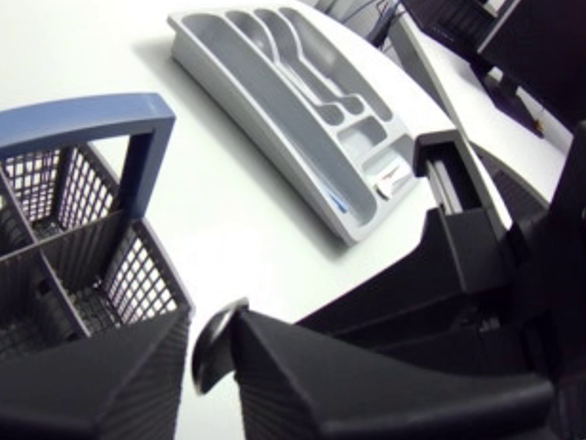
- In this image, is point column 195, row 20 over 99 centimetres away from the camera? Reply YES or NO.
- NO
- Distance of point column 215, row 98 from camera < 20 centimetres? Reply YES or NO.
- NO
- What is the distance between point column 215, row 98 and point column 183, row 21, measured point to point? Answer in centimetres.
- 11.2 centimetres
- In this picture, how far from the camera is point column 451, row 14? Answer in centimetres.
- 117.5 centimetres
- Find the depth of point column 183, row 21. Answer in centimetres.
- 49.6 centimetres
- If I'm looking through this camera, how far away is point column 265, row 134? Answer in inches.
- 19.1 inches
